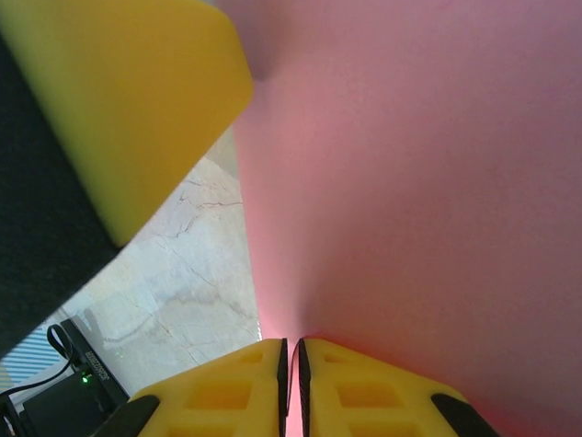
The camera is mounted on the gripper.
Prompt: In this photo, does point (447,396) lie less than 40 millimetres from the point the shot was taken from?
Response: nope

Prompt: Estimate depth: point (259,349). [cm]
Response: 8.2 centimetres

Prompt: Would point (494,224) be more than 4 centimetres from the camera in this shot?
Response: yep

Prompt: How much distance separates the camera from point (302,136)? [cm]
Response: 7.5 centimetres

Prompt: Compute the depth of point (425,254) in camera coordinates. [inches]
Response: 2.5 inches

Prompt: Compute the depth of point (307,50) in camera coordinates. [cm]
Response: 6.7 centimetres

